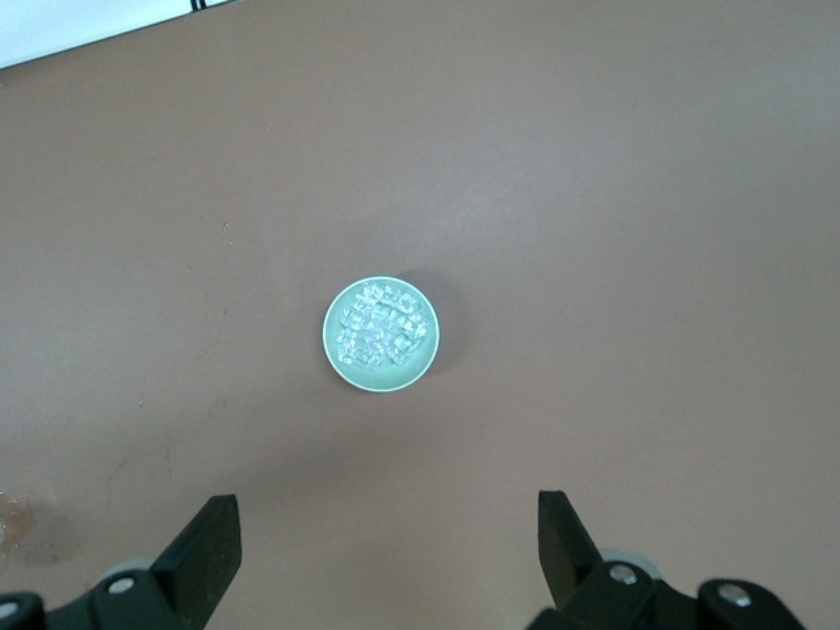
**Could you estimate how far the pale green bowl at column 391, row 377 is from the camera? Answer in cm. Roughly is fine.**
Approx. 61 centimeters.

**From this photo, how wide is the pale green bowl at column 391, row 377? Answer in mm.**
Approx. 135 millimeters.

